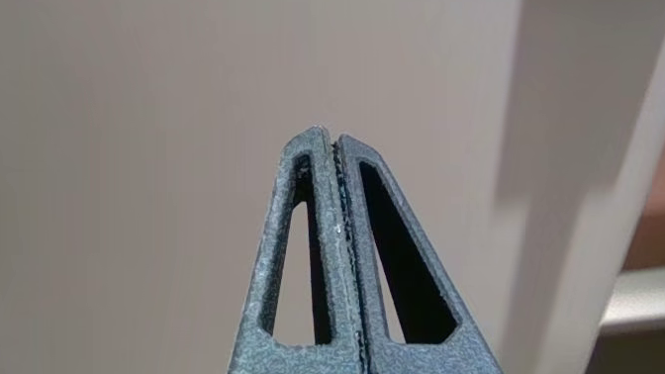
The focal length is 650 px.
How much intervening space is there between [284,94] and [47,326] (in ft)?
0.692

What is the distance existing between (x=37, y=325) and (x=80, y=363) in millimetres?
44

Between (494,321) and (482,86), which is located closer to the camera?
(482,86)

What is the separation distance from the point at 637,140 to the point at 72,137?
0.310 meters

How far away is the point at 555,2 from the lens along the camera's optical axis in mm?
320

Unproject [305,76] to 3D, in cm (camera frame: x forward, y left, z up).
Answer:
(31.9, 1.4, 5.5)

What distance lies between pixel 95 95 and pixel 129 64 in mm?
24

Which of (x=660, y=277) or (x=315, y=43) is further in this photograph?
(x=660, y=277)

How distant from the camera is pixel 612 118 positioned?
37.0cm

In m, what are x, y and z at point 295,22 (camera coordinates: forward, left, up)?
(0.300, 0.018, 0.077)

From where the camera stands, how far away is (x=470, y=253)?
16.36 inches

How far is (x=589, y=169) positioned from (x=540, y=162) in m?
0.032

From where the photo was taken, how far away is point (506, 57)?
334mm

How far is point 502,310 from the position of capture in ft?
1.489

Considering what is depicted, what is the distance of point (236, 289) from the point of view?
399mm

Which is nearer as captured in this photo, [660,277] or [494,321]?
[494,321]

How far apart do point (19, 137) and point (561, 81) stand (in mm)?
279

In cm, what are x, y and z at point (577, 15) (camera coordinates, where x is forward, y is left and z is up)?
(32.6, -11.9, 8.5)

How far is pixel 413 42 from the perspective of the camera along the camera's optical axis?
1.047 feet

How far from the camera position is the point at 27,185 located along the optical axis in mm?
325

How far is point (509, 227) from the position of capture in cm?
40.7

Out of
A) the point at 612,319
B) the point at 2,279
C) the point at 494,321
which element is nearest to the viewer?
the point at 2,279

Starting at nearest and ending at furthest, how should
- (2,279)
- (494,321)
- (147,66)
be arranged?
(147,66), (2,279), (494,321)
